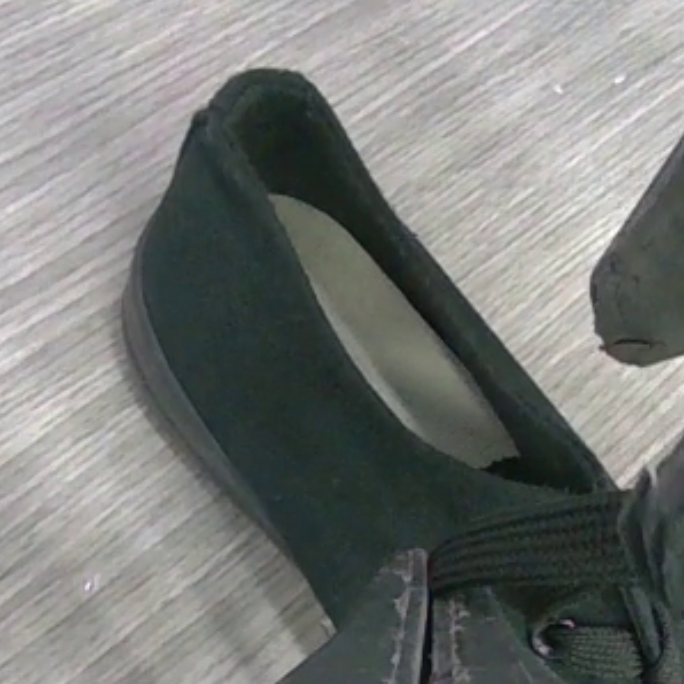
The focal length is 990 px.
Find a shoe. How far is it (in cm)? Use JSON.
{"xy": [345, 395], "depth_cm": 18.2}
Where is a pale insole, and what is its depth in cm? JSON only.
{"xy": [405, 361], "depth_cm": 19.7}
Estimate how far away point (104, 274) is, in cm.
22.9
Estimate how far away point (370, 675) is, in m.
0.10
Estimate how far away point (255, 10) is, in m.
0.26
